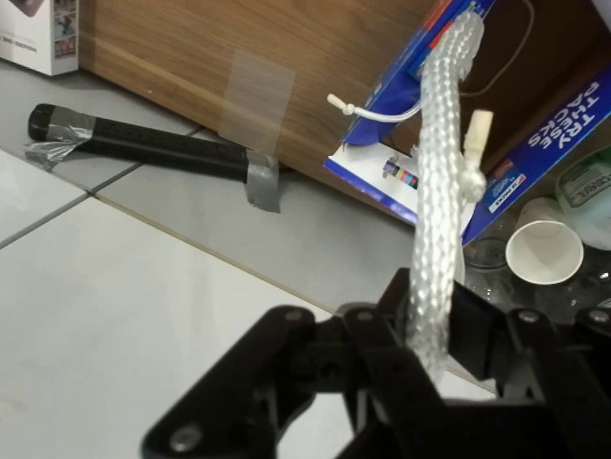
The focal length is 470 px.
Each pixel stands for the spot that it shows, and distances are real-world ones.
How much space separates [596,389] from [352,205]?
2.196 ft

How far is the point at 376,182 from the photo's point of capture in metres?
0.473

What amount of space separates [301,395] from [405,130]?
56.3 centimetres

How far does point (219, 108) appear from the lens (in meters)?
0.716

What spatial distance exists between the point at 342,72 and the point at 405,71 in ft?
0.814

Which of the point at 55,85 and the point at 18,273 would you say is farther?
the point at 55,85

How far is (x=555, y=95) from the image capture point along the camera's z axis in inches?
20.81

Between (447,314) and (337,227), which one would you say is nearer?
(447,314)

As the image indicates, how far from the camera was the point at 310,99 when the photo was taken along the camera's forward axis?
671 mm

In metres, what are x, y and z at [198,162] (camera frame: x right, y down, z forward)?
(-0.148, -0.092, 0.659)

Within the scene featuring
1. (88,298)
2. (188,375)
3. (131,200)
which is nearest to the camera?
(188,375)

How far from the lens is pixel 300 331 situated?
11.8 cm

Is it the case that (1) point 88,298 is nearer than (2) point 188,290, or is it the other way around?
(1) point 88,298

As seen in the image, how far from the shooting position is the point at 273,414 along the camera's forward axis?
9.6cm

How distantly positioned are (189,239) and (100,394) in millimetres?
216

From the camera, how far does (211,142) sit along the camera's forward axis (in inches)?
27.12

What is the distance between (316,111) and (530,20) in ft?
0.972

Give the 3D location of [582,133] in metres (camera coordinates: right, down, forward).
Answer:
(0.239, -0.083, 0.391)

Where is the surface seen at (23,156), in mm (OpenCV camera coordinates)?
(-327, -85, 565)

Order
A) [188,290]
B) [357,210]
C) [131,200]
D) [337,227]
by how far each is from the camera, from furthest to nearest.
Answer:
[357,210] > [337,227] > [131,200] > [188,290]

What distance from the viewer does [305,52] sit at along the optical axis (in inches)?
25.32

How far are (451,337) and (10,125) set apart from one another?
637 mm

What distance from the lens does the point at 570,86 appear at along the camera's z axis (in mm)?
504
